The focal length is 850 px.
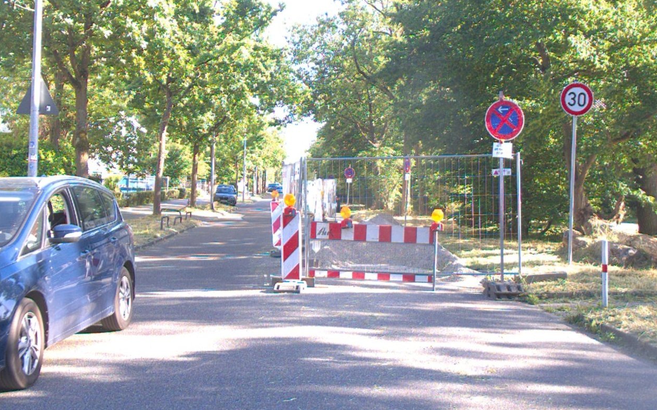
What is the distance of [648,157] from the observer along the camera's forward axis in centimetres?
2300

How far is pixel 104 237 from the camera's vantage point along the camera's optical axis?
8662 mm

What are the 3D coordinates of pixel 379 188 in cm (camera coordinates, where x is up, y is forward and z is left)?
(99, 5282, -315)

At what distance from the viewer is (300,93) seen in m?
48.1

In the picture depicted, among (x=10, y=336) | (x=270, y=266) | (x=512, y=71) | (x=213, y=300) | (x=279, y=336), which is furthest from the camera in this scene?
(x=512, y=71)

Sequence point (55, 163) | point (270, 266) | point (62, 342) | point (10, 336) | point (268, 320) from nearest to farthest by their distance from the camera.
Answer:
point (10, 336)
point (62, 342)
point (268, 320)
point (270, 266)
point (55, 163)

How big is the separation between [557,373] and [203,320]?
428 cm

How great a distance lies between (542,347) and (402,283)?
5481mm

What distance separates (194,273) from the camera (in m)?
15.9

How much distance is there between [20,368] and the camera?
6781 mm

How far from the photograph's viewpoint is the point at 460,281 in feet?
48.8

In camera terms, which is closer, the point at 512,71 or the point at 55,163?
the point at 512,71

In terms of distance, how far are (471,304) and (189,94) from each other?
27026 millimetres

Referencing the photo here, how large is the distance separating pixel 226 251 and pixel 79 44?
651cm

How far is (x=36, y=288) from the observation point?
22.1ft

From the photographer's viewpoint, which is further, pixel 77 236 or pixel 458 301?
pixel 458 301

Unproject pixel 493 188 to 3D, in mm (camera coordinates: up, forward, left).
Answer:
(511, 27142, -5230)

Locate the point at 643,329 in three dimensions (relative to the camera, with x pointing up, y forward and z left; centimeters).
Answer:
(-124, 908, -329)

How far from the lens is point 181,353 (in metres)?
8.00

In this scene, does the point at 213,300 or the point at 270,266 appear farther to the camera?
the point at 270,266

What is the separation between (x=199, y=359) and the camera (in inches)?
312

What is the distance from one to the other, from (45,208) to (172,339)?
1960 millimetres

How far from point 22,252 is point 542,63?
1781 cm
